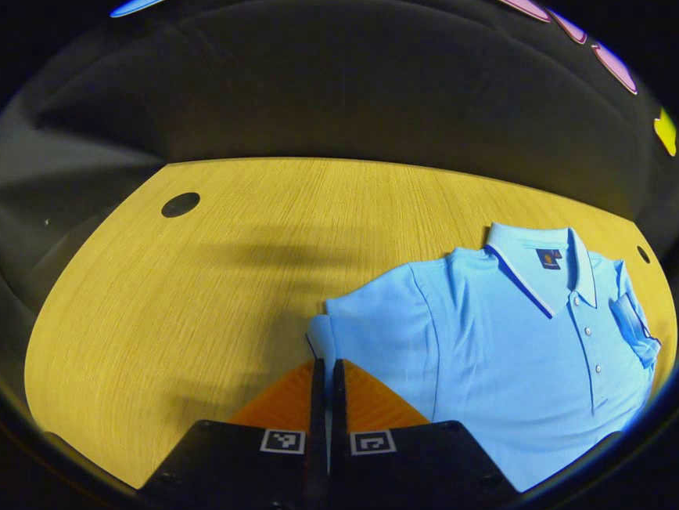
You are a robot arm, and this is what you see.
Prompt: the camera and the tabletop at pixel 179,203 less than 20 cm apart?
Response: no

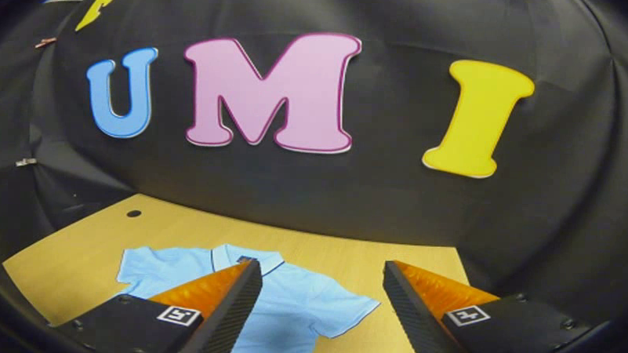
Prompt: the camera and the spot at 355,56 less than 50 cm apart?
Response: yes

